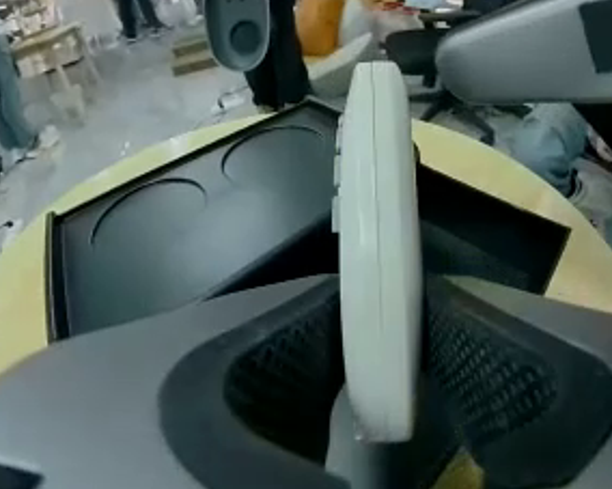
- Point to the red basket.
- Not found
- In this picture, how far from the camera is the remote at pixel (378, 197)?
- 86 mm
